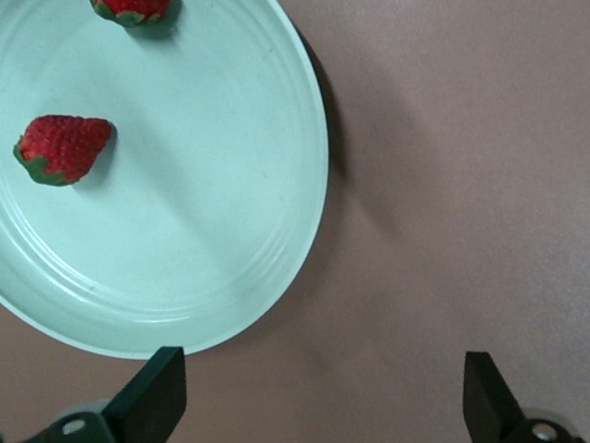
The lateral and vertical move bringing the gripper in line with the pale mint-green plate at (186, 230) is 0.072 metres to the left and 0.040 metres up.
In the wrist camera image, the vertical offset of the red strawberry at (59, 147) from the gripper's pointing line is 0.081 metres up.
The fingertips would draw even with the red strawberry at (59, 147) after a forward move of 0.048 metres.
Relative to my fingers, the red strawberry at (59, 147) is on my left.
